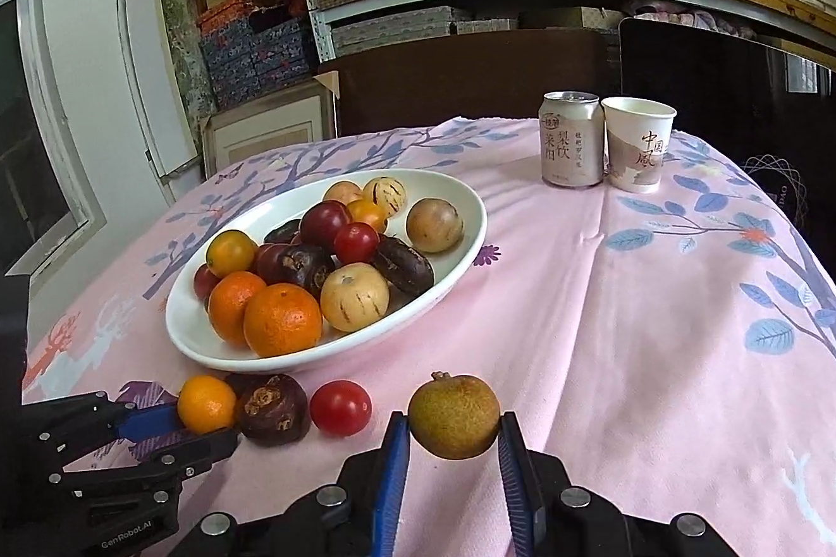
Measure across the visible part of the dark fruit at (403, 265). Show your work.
True size ~ 2.3 cm
Opposite edges: (392, 284), (414, 249)
Size in the image = sqrt((414 - 392)**2 + (284 - 249)**2) = 41 px
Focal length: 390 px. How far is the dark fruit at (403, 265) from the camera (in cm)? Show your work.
Distance from the camera = focal length * true size / size in the image = 390 * 2.3 / 41 = 21.9 cm
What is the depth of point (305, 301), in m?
0.203
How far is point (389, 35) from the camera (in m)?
0.961
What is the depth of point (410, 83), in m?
1.008
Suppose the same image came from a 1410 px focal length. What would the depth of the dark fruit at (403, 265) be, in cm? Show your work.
Distance from the camera = focal length * true size / size in the image = 1410 * 2.3 / 41 = 79.1 cm
